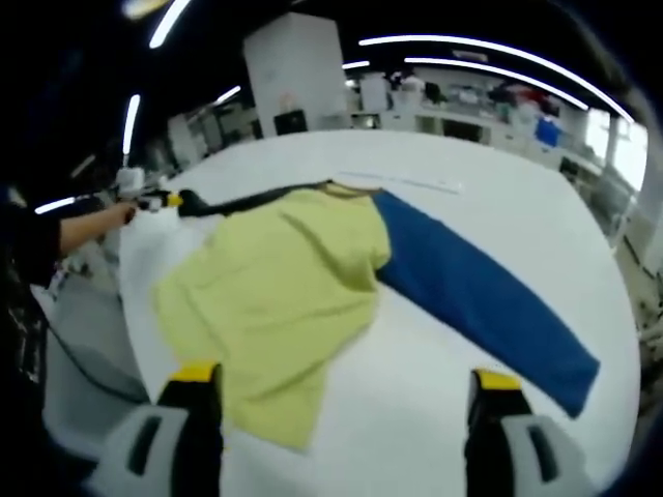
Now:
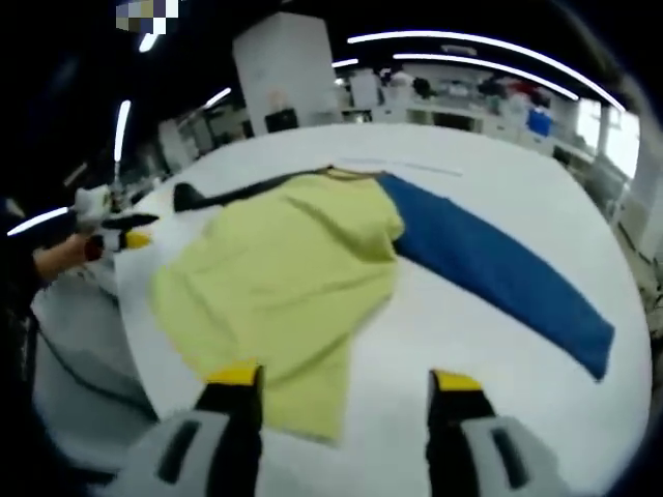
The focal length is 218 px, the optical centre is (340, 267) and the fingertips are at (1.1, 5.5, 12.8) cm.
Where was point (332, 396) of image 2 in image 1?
[307, 414]
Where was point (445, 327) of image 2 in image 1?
[418, 360]
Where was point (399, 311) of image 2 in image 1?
[375, 341]
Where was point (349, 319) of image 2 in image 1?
[327, 346]
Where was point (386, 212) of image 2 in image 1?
[375, 237]
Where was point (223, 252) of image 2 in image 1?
[222, 265]
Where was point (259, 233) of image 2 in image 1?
[255, 250]
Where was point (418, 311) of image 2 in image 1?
[393, 342]
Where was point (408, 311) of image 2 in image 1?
[384, 341]
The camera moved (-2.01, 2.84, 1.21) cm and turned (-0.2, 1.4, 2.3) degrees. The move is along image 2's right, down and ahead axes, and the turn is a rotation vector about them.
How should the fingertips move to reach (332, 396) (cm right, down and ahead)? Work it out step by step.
Same point in image 1: (307, 414)
Lens distortion: too large to triangulate
Depth by eye: about 13.3 cm
Right of the camera: about -0.5 cm
Down from the camera: about 9.0 cm
Offset = (right, down, depth) - fingertips = (-0.5, 9.0, 13.3) - (1.1, 5.5, 12.8) = (-1.6, 3.5, 0.5) cm
Would closing now pinch that exact spot? no
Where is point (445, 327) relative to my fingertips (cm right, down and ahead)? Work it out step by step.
Same point in image 1: (418, 360)
Lens distortion: too large to triangulate
Depth by eye: about 16.1 cm
Right of the camera: about 8.7 cm
Down from the camera: about 5.0 cm
Offset = (right, down, depth) - fingertips = (8.7, 5.0, 16.1) - (1.1, 5.5, 12.8) = (7.6, -0.5, 3.3) cm
Would closing now pinch that exact spot? no
